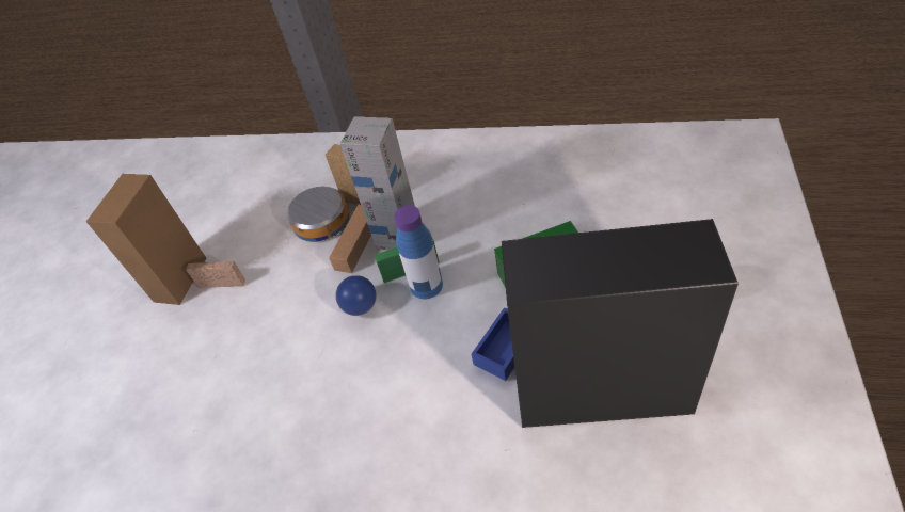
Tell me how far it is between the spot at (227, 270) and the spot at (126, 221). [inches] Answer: 5.5 inches
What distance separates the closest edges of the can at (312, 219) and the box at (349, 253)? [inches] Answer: 0.6 inches
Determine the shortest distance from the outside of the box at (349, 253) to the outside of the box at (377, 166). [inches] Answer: 0.5 inches
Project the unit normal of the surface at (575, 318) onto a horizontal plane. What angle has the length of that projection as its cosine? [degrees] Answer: 0 degrees
